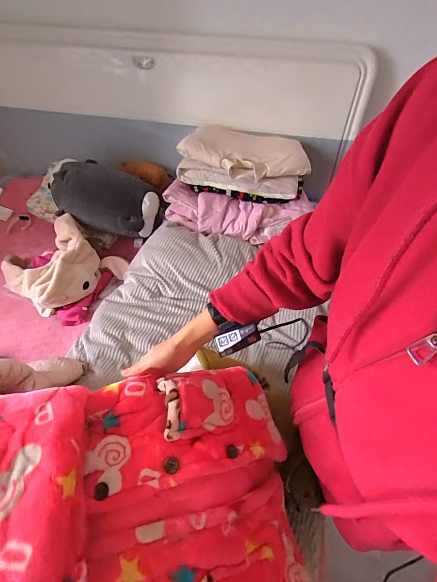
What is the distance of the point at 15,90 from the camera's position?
1.230m

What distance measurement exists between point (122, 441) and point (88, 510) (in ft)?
0.273

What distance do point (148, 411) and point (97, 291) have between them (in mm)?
677

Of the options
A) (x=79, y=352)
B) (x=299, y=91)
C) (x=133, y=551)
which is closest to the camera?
(x=133, y=551)

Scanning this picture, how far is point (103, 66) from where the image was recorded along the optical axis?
1102 mm

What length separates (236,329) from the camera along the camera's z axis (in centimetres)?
46.2

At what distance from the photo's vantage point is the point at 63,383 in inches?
30.62

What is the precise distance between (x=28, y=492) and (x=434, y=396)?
0.406 m

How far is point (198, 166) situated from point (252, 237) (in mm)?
299

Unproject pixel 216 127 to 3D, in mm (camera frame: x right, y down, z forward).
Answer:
(-8, -555, 1035)

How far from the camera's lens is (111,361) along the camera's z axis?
0.842 meters

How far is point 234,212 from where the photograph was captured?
3.448 feet

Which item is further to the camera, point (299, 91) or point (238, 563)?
point (299, 91)

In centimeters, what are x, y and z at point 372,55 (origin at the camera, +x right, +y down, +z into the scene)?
(49.2, -75.2, 97.3)

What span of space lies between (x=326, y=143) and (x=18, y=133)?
1.224 m

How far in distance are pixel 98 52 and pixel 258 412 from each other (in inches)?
48.28

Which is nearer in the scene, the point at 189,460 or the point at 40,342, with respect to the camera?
the point at 189,460

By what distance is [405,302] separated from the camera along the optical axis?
22.2 cm

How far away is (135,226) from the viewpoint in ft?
3.478

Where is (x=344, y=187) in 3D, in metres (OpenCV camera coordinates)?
(0.122, -0.101, 0.295)

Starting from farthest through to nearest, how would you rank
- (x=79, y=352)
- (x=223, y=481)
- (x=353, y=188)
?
(x=79, y=352) > (x=223, y=481) > (x=353, y=188)

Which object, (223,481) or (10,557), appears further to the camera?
(223,481)

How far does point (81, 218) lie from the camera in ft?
3.531
